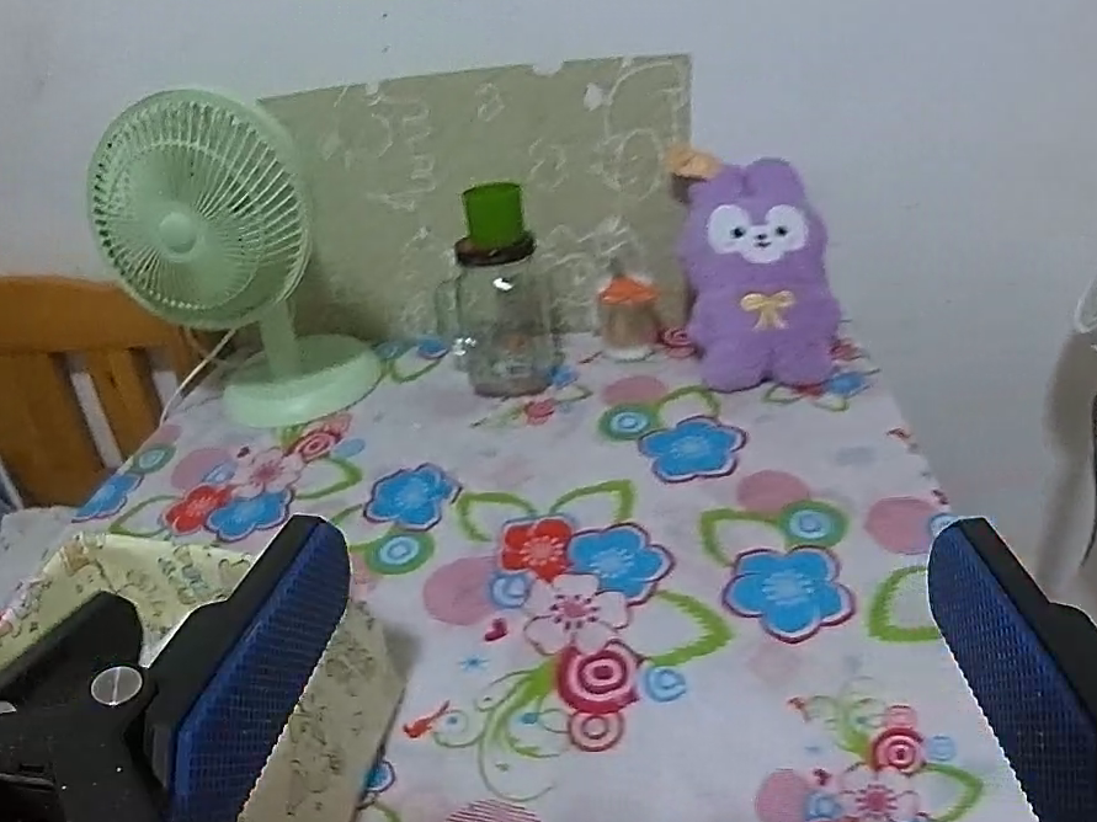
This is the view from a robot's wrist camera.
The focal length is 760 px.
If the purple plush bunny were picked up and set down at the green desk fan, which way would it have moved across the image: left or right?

Left.

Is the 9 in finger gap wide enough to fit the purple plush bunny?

Yes.

